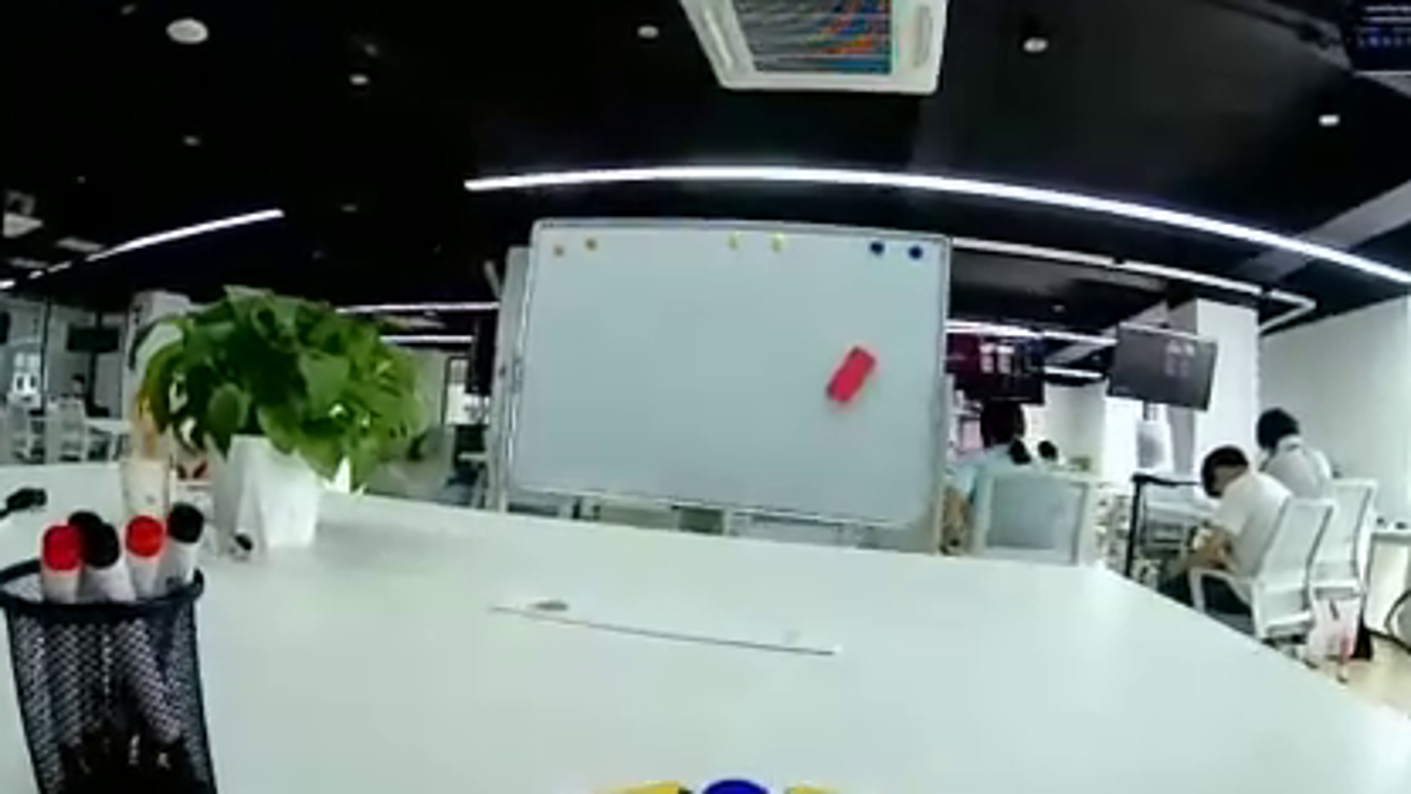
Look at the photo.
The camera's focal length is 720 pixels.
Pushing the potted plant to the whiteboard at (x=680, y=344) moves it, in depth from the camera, farther
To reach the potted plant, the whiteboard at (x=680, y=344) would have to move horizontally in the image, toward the left.
